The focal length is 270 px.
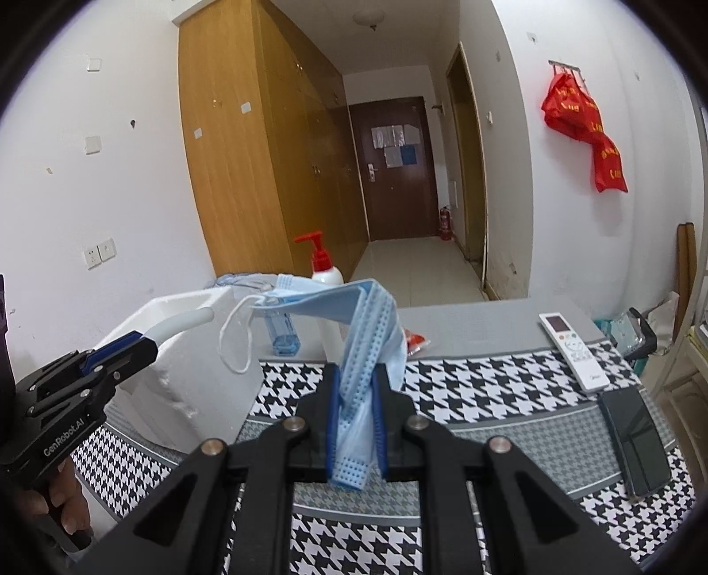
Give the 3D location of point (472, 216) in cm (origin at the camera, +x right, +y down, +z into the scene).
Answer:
(119.2, -85.3, 246.5)

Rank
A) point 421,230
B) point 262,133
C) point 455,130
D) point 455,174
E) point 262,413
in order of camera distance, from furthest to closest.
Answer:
point 421,230 → point 455,174 → point 455,130 → point 262,133 → point 262,413

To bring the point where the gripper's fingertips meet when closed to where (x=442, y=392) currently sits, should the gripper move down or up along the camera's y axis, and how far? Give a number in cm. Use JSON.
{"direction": "down", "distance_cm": 8.2}

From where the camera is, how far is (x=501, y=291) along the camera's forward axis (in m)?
1.671

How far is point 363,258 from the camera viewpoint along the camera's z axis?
10.635 feet

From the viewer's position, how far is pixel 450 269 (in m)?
2.572

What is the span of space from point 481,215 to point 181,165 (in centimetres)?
259.6

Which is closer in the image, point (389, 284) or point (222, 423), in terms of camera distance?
point (222, 423)

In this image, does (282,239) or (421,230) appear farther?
(421,230)

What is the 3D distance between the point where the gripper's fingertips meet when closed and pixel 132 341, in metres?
0.163

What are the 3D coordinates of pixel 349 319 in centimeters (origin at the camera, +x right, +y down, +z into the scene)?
(-0.3, 0.9, 14.2)

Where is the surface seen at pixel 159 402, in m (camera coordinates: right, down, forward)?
(-0.203, 0.105, 0.213)

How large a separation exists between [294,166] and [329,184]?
74.4 centimetres

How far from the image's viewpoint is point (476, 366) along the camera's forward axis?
35.2 cm

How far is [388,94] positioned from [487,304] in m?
3.711

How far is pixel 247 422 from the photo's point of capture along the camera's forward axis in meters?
0.323

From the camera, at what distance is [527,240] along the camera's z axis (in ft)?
3.742

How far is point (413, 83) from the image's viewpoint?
274.7 centimetres

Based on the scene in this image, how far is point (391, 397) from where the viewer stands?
0.092 metres

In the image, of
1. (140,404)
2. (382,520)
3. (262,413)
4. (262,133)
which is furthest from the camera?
(262,133)

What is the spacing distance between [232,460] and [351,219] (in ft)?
9.961

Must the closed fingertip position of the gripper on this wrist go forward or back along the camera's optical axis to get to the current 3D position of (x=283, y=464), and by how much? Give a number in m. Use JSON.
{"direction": "back", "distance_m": 0.071}

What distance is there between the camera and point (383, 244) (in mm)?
3658

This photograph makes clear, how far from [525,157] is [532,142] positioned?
0.105m

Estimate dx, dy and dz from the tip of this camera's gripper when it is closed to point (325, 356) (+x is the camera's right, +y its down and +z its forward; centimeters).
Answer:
(-4.9, 5.4, 30.9)

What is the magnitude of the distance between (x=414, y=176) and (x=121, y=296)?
3.552m

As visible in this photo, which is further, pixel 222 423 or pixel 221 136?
pixel 221 136
